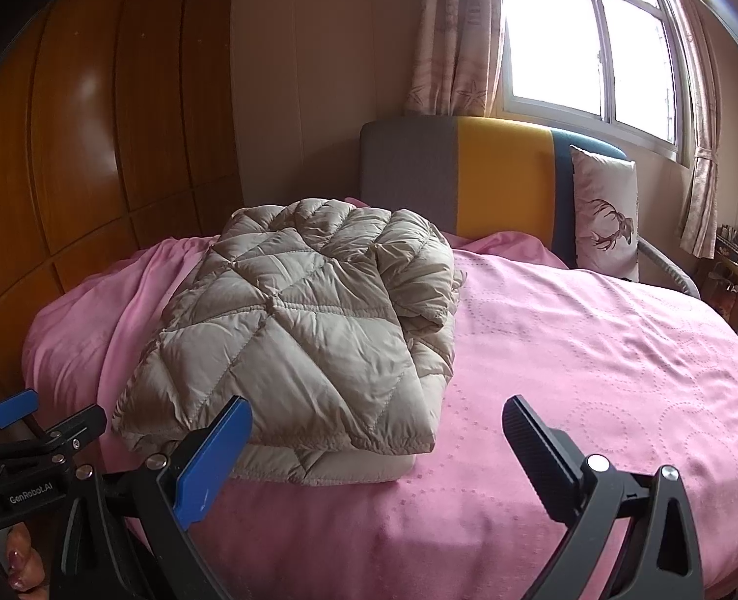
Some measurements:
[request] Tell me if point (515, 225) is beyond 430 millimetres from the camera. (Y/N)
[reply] Y
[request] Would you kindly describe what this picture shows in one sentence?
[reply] A folded beige quilt lies on a bed with a pink sheet, with a gray, yellow and blue headboard behind it and black gripper jaws in the foreground.
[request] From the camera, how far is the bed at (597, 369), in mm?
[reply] Its depth is about 257 millimetres.
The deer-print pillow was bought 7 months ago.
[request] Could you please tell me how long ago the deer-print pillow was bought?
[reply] The deer-print pillow was bought 7 months ago.
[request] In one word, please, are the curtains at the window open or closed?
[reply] Open
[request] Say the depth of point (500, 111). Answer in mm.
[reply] Estimated at 1089 millimetres.
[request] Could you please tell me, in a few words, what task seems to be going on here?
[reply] Folding a quilt
